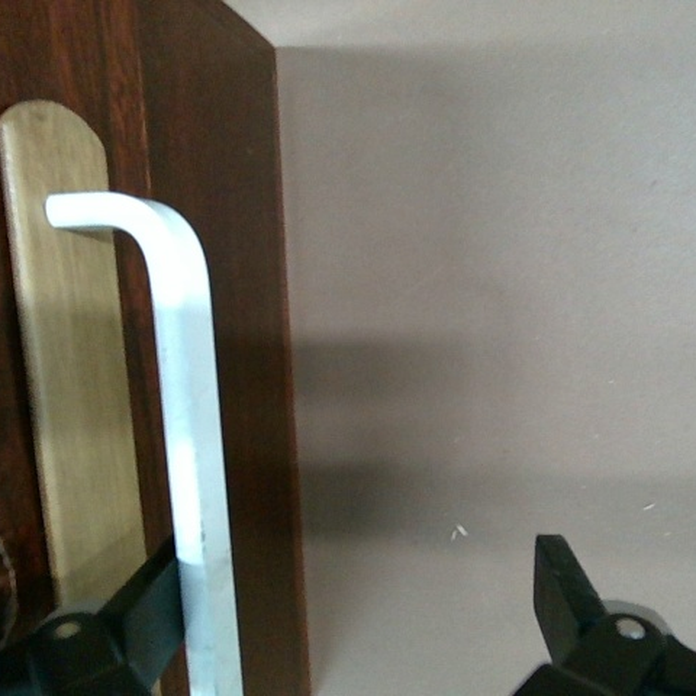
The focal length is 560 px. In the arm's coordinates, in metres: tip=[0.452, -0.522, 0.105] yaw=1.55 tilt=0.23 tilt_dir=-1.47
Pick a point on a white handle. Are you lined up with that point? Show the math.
White handle: pixel (170, 245)
Where the gripper would land: (437, 454)
Gap right in the picture ≈ -0.033 m
Gap up in the picture ≈ 0.090 m
Picture right, in the arm's axes = (cos(yaw), sin(yaw)) = (cos(1.55), sin(1.55)) = (0.021, 1.000)
Picture up, in the arm's axes = (-sin(yaw), cos(yaw)) = (-1.000, 0.021)
Move = gap right × picture right + gap up × picture up = -0.033 × (0.021, 1.000) + 0.090 × (-1.000, 0.021) = (-0.091, -0.031) m
New position = tip + move = (0.452, -0.522) + (-0.091, -0.031) = (0.361, -0.553) m
Distance to move = √((-0.091)² + (-0.031)²) = 0.096 m
Lined up (within 0.02 m)? 0.096 ≥ 0.02, so no
